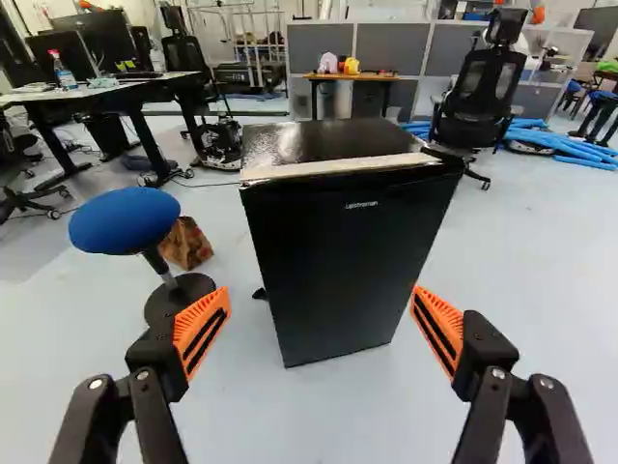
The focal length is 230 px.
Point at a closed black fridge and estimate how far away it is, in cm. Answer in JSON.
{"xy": [338, 272], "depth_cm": 58.8}
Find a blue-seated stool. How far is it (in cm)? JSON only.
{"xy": [121, 220], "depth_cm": 66.7}
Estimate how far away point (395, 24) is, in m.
2.40
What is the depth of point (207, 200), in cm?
187.8
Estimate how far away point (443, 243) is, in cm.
144.2
